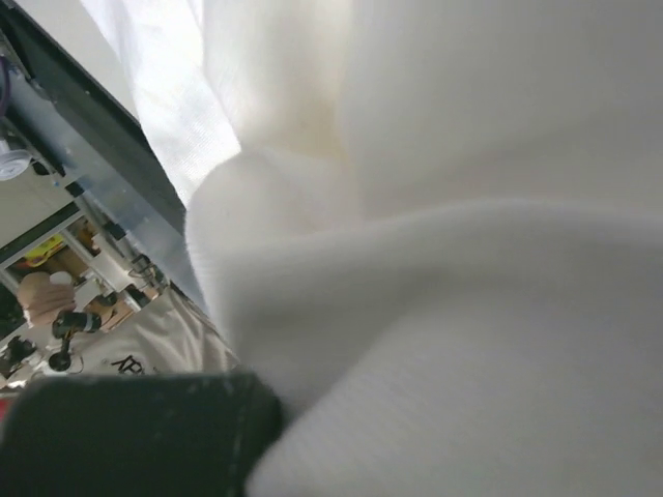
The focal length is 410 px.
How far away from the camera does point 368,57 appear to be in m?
0.11

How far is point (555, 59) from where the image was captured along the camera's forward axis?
0.08 metres

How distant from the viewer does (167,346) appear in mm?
1088

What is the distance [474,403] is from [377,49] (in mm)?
103

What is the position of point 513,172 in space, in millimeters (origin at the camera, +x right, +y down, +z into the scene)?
(44, -20, 98)

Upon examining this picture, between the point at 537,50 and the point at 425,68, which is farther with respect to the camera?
the point at 425,68

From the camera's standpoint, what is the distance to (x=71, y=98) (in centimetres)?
37.9

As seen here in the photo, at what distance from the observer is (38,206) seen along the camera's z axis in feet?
7.73

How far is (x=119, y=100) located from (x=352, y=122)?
25.3cm

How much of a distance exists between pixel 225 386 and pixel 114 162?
47.4cm

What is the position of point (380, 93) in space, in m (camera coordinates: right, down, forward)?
(0.014, -0.046, 0.115)

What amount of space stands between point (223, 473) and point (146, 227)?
2.006 ft

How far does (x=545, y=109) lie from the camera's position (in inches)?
3.46

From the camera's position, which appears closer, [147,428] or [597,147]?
[147,428]

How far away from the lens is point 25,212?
7.604 ft

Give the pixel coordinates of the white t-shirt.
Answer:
[445,207]

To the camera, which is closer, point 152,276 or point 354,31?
point 354,31

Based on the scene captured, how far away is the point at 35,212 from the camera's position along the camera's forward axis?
7.697 feet
